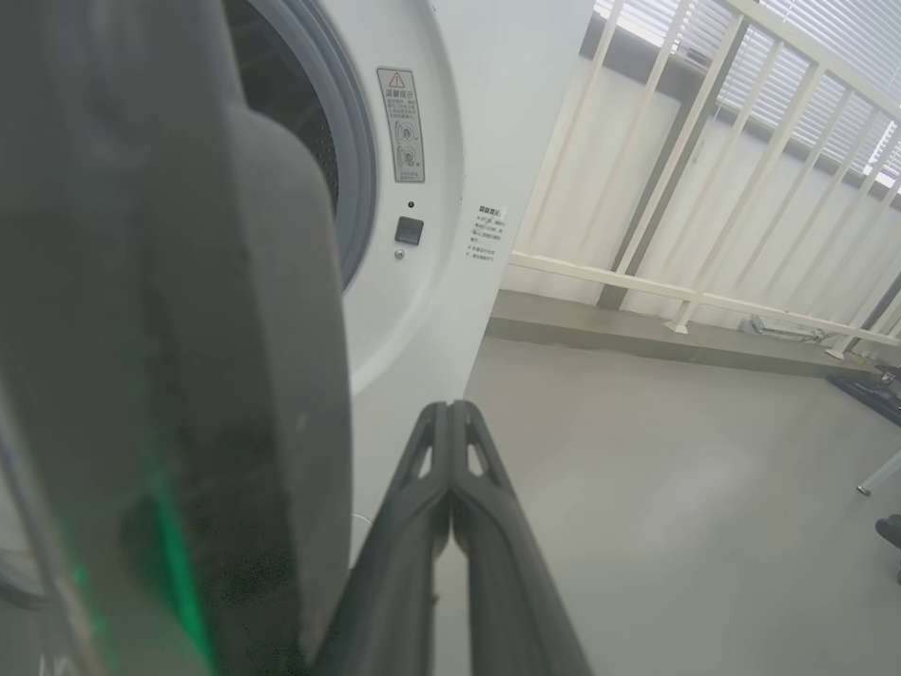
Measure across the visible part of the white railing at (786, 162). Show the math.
Real size ≈ 71.3 cm
Endpoints: (727, 310), (830, 55)
Apparent size = √((830 - 727)² + (310 - 55)²) = 275 px
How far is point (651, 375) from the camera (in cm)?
140.5
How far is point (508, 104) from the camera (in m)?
0.354
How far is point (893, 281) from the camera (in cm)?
155.6
